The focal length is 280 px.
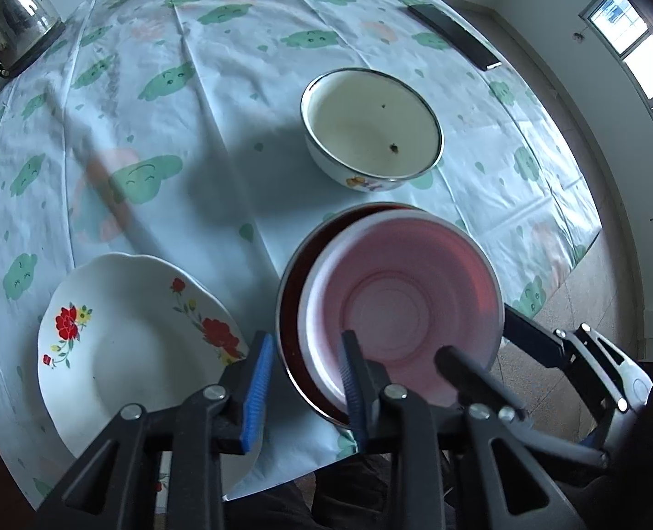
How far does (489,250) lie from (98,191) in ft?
1.173

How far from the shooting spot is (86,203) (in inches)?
6.93

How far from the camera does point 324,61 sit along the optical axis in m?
0.235

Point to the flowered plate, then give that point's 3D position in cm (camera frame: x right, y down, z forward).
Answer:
(128, 345), at (-14.2, 5.9, 15.9)

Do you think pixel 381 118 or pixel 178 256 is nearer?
pixel 178 256

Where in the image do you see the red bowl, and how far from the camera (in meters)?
[293,322], 0.123 meters

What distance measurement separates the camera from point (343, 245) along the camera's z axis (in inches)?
5.25

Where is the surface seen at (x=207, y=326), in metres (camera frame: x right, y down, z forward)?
(-0.067, 0.035, 0.147)

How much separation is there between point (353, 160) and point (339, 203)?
4.3 centimetres

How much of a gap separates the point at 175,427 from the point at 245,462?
0.105m

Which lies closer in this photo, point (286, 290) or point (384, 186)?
point (286, 290)

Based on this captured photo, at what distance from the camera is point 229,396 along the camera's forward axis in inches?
2.93

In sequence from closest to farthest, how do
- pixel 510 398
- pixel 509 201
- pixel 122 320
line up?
1. pixel 510 398
2. pixel 122 320
3. pixel 509 201

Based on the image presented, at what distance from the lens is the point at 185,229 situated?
0.187 m

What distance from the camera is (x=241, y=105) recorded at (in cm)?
21.2

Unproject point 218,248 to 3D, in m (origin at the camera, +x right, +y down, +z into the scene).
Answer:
(-0.077, -0.012, 0.189)

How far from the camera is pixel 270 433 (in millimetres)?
173

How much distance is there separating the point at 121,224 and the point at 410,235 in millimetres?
213

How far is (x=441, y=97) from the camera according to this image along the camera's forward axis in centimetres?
25.3
